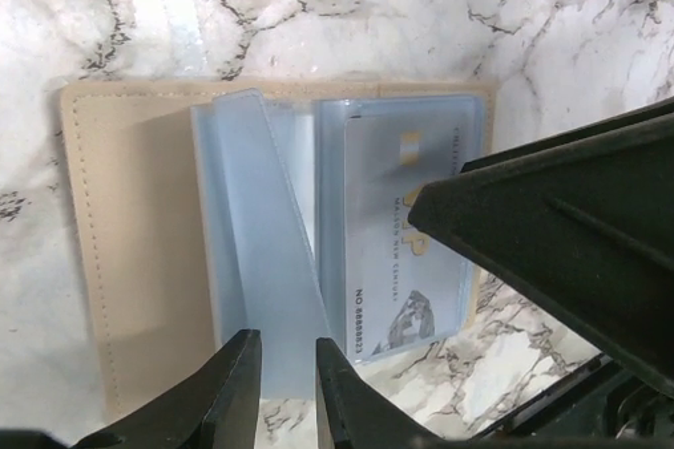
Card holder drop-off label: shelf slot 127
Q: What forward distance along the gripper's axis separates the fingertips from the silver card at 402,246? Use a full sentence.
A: The silver card at 402,246 lies ahead of the gripper tips, along the gripper axis, by 49 mm.
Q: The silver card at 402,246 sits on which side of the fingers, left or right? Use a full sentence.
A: The lateral correction needed for the silver card at 402,246 is to the right.
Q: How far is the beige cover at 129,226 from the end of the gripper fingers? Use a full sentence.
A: The beige cover at 129,226 sits 56 mm from the gripper's fingertips.
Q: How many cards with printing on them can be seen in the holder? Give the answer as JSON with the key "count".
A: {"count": 1}
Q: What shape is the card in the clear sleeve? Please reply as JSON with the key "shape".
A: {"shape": "rectangle"}
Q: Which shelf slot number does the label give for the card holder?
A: The label gives shelf slot 127 for the card holder.
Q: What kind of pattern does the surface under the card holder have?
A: Marble-like veining
